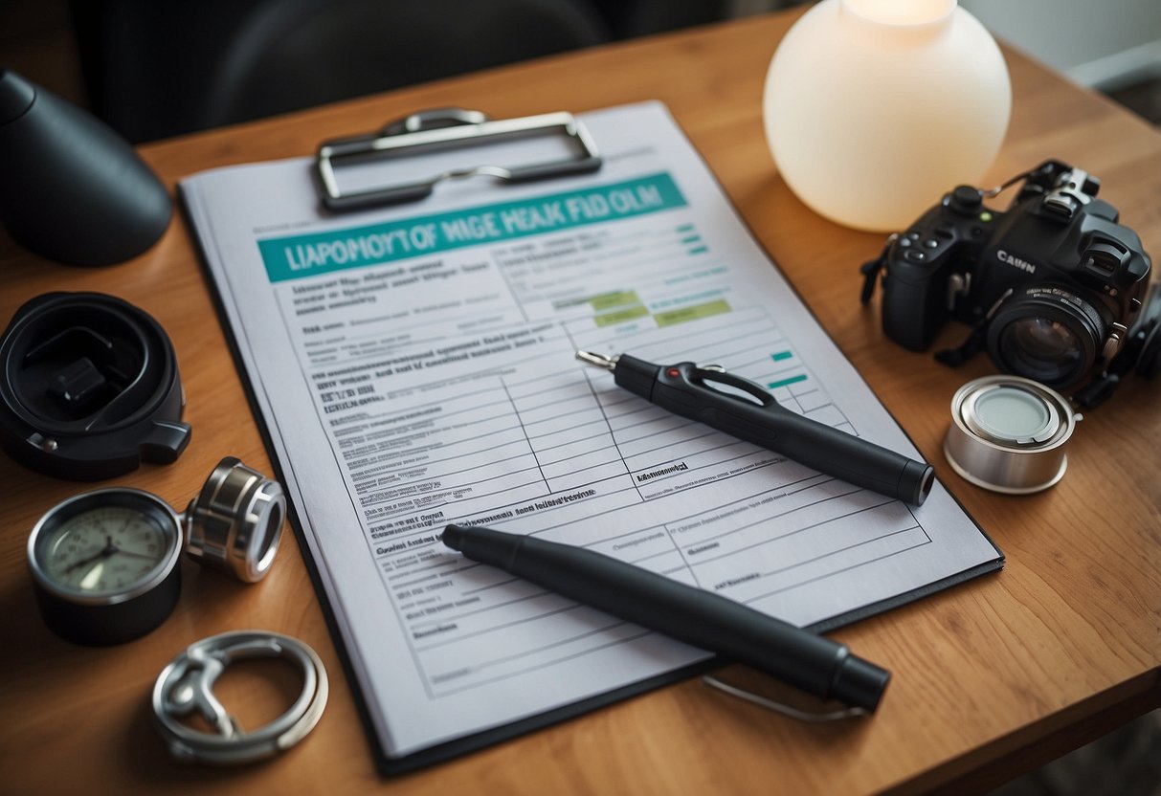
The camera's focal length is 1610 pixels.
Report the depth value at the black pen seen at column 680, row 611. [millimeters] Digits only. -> 510
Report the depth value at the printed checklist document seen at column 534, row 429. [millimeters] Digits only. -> 571
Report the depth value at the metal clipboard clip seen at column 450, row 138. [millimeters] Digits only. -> 678
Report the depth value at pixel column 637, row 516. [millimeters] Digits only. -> 546
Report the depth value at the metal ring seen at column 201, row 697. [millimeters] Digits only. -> 490
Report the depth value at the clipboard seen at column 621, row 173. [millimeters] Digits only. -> 676
